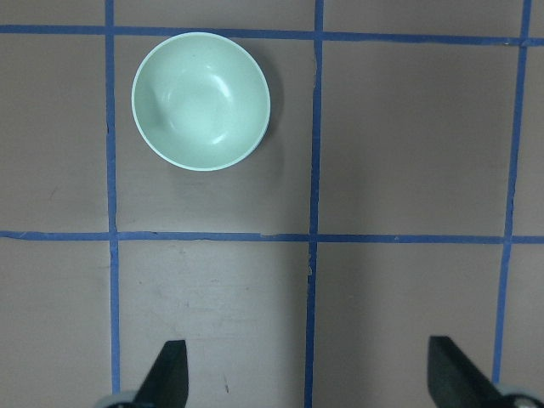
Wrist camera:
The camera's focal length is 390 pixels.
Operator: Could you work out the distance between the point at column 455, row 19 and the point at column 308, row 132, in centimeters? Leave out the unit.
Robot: 22
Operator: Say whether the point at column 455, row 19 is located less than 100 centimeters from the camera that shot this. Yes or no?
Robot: Yes
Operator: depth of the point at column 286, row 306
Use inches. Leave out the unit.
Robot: 19
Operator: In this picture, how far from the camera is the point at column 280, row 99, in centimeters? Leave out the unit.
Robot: 47
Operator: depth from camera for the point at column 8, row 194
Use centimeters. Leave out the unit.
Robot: 47
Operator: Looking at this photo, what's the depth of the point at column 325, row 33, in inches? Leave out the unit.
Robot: 18
